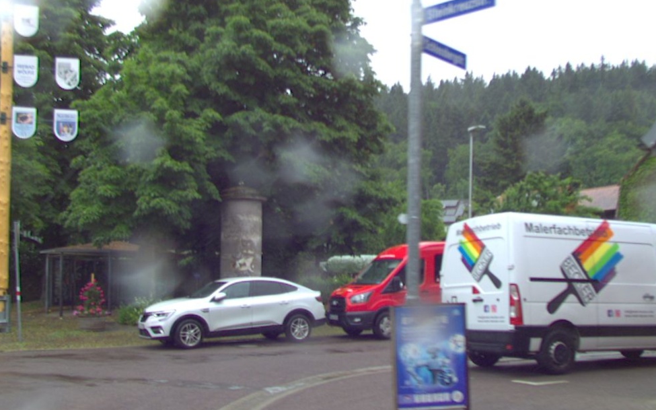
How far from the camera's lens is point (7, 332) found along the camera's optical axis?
18051 millimetres

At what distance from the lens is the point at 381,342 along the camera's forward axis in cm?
1633

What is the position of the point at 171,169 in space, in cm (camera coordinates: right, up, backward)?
(-443, 95, -1902)

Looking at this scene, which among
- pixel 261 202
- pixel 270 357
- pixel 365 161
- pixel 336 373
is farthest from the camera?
pixel 365 161

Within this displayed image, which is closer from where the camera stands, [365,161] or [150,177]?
[150,177]

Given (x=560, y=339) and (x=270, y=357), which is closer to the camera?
(x=560, y=339)

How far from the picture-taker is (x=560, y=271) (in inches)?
412

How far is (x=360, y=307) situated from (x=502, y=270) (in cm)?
644

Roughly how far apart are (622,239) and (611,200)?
35.2 meters

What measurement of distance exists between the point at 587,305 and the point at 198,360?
23.3ft

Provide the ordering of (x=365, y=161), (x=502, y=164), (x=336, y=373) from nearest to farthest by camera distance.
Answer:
1. (x=336, y=373)
2. (x=365, y=161)
3. (x=502, y=164)

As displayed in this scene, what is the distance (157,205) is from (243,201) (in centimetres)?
396

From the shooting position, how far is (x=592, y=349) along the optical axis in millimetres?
10521

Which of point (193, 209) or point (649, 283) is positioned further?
point (193, 209)

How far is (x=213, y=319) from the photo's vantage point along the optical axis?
584 inches

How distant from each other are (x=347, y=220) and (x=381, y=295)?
712 centimetres

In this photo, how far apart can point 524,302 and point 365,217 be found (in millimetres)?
19020

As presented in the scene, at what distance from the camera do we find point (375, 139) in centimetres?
2643

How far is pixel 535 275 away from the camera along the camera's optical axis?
1021 centimetres

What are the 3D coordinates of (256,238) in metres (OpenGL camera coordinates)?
(-2.35, -1.08, -21.82)

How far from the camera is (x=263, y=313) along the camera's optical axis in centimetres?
1543

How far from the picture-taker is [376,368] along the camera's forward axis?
37.9 ft

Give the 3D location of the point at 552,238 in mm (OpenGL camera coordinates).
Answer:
(3485, -523, -10561)
